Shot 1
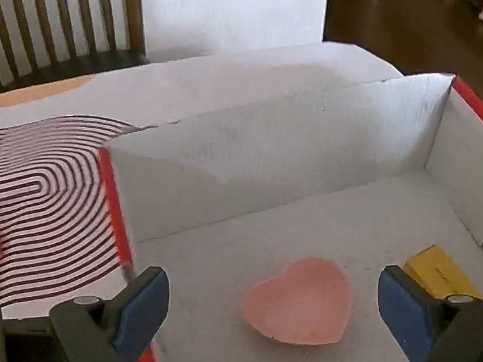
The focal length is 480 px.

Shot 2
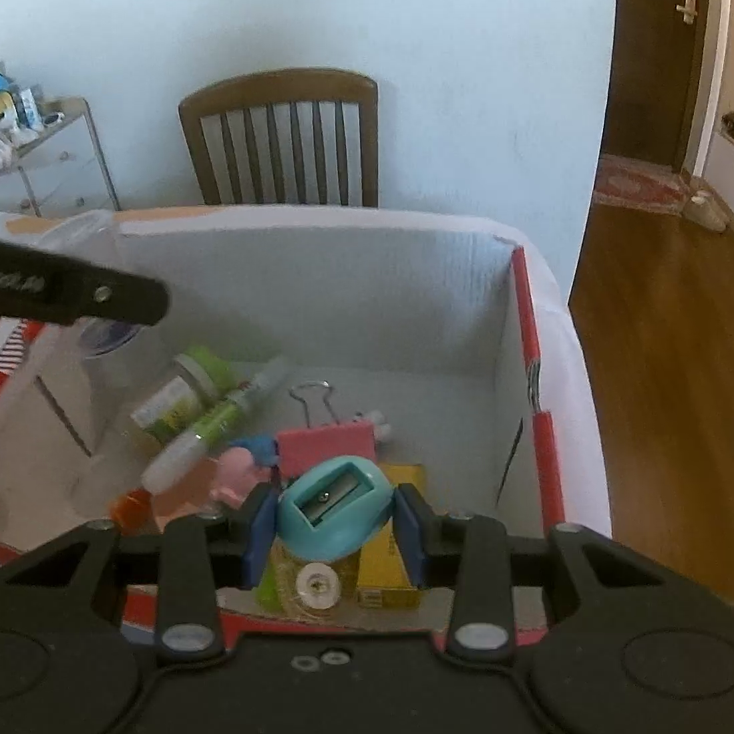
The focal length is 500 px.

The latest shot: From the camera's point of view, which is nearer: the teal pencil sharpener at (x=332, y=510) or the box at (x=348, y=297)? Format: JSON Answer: {"result": "teal pencil sharpener"}
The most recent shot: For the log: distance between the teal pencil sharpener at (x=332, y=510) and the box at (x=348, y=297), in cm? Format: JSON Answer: {"result_cm": 19.3}
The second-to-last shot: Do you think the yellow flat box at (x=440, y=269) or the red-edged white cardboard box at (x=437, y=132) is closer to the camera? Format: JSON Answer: {"result": "yellow flat box"}
